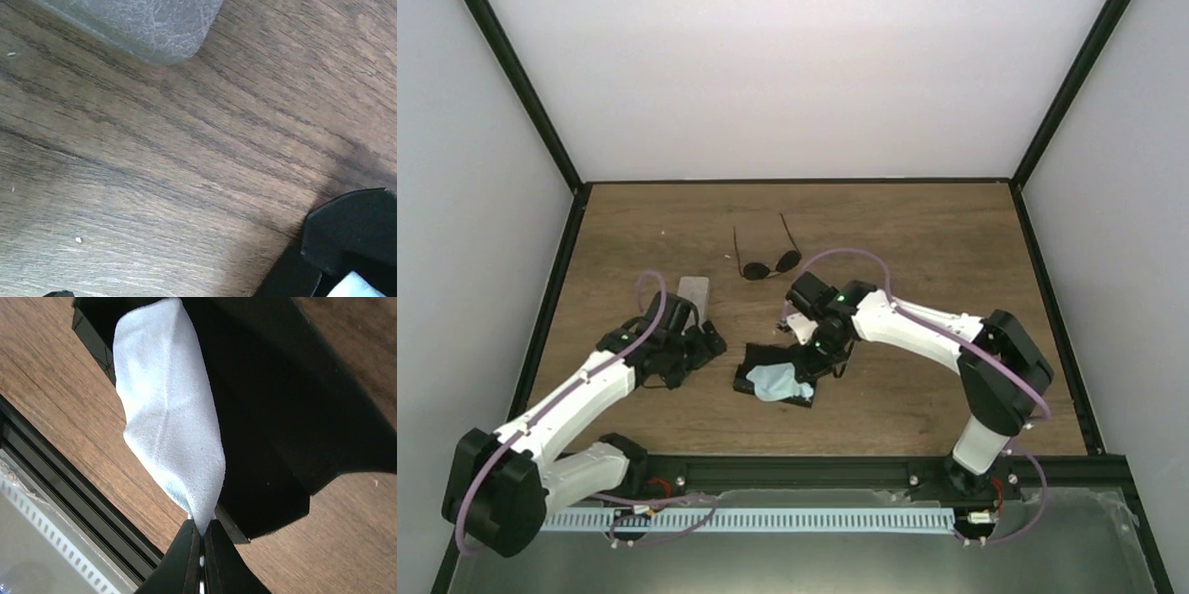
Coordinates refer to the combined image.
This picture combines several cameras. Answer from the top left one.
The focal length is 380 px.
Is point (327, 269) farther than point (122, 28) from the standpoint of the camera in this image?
Yes

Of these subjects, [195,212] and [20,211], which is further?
[195,212]

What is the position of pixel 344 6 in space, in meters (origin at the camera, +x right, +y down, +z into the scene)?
(0.066, -0.064, 0.168)

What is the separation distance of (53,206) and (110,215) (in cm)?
2.0

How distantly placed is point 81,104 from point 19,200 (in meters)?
0.040

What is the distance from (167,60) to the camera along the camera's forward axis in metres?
0.116

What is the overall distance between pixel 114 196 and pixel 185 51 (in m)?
0.065

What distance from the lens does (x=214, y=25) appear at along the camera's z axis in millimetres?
151

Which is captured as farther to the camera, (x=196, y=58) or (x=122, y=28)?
(x=196, y=58)

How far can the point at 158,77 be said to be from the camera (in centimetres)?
14.7

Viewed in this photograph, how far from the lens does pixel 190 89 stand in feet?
0.496

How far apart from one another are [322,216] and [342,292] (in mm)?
37

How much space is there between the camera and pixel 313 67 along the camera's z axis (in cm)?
16.8

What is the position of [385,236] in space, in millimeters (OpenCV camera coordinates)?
(93, 44, 177)

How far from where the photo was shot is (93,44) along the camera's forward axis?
5.43 inches

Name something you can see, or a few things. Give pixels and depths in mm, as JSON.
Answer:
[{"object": "black case", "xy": [357, 258], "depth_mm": 188}]

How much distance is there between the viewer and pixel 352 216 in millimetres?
175

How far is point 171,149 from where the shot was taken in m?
0.153
